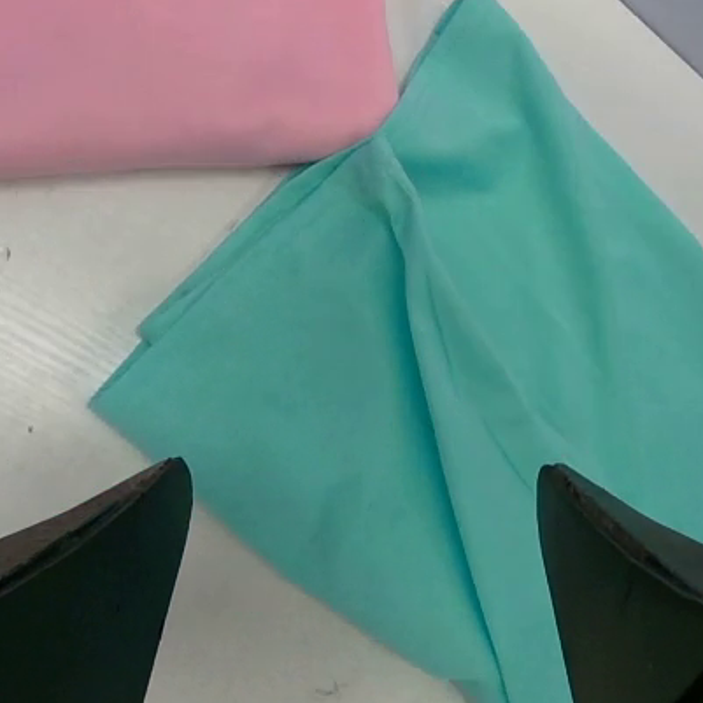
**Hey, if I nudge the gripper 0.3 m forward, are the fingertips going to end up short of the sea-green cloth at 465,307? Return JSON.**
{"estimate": false}

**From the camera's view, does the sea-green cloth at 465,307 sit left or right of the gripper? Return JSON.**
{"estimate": "right"}

